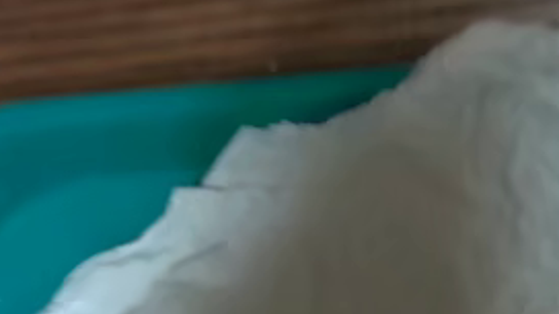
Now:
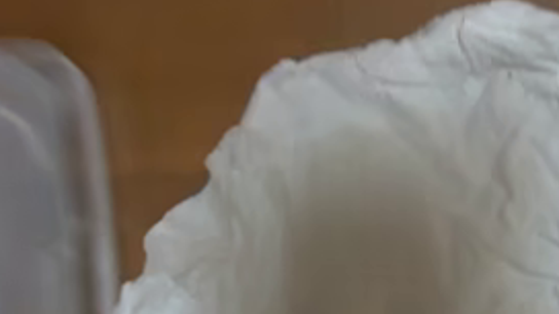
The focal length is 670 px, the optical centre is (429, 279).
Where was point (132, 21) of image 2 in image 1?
out of view
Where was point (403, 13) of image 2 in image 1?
out of view
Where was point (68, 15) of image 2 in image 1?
out of view
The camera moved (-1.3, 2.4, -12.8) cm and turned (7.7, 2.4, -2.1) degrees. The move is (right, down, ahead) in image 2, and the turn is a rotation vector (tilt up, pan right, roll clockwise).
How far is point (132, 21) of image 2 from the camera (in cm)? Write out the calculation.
Same point in image 1: out of view, so can't triangulate
Estimated depth ≈ 26.9 cm
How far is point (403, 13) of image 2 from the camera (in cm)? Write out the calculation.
Same point in image 1: out of view, so can't triangulate
Estimated depth ≈ 26.5 cm
